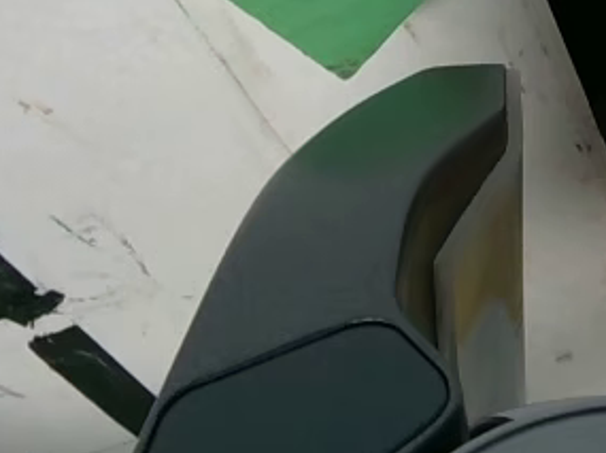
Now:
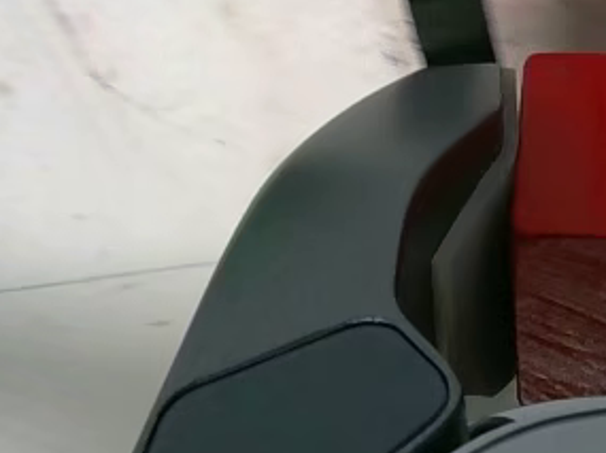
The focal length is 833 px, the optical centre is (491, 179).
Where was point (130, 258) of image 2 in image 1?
hidden
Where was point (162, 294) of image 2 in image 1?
hidden
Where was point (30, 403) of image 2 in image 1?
out of view
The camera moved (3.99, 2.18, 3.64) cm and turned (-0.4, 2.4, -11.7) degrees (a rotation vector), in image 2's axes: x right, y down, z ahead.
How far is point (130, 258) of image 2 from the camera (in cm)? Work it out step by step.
Match in image 1: hidden, so can't triangulate
Depth by eye ≈ 23.4 cm
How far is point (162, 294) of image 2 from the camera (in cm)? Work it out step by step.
Match in image 1: hidden, so can't triangulate
Depth by eye ≈ 24.3 cm
